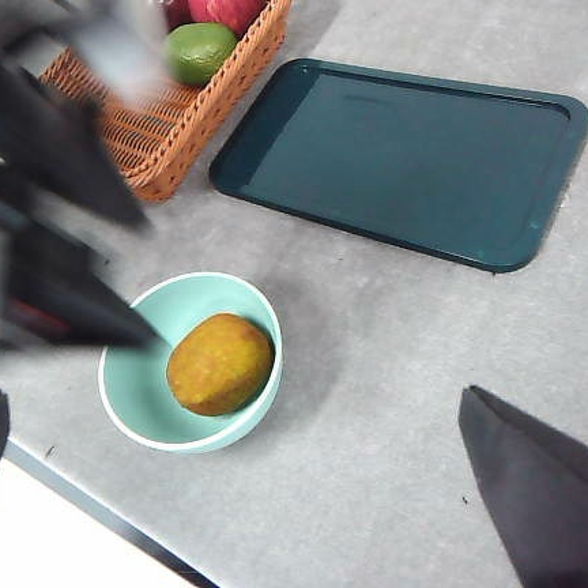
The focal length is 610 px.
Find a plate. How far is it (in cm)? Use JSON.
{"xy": [403, 161], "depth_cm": 48.1}
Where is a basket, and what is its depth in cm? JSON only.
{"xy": [174, 86], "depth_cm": 60.8}
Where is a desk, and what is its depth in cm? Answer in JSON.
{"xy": [441, 384], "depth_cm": 38.2}
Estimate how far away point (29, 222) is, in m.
0.25
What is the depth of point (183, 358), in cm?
39.5
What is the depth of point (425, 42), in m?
0.55
